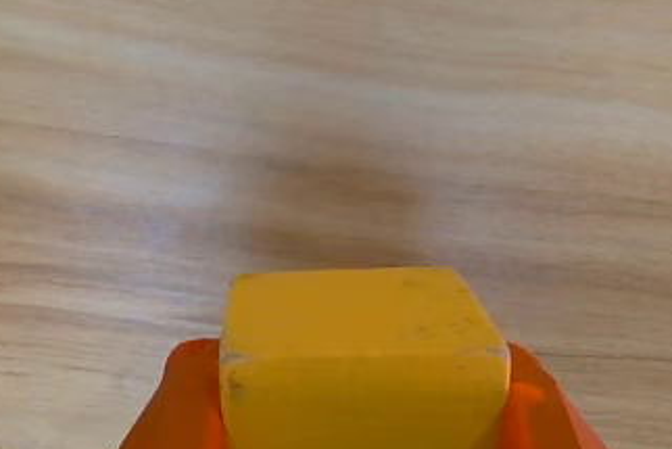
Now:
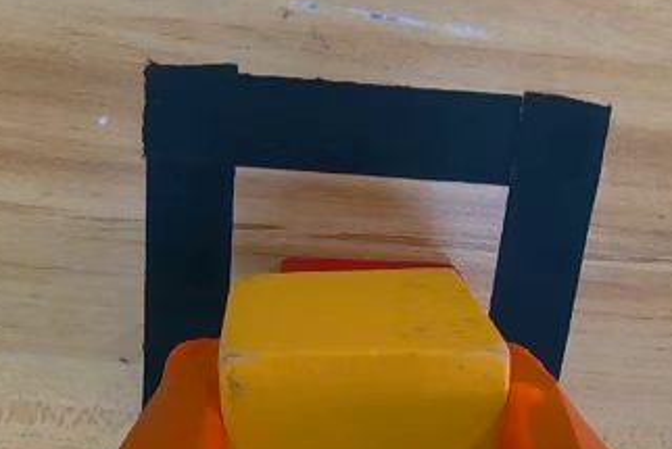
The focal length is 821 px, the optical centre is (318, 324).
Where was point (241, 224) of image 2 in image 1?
out of view
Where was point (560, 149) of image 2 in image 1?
out of view
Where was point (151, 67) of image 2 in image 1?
out of view
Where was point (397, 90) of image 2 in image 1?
out of view
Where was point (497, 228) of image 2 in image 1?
out of view
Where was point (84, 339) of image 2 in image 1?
out of view
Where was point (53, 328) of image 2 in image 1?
out of view
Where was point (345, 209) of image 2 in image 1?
out of view
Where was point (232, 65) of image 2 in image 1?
out of view
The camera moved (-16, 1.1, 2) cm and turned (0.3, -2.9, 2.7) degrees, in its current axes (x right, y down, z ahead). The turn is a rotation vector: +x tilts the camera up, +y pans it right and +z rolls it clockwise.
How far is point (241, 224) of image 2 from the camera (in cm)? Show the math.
Match in image 1: out of view, so can't triangulate
Depth by eye ≈ 18.9 cm
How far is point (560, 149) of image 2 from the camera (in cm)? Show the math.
Match in image 1: out of view, so can't triangulate
Depth by eye ≈ 18.4 cm
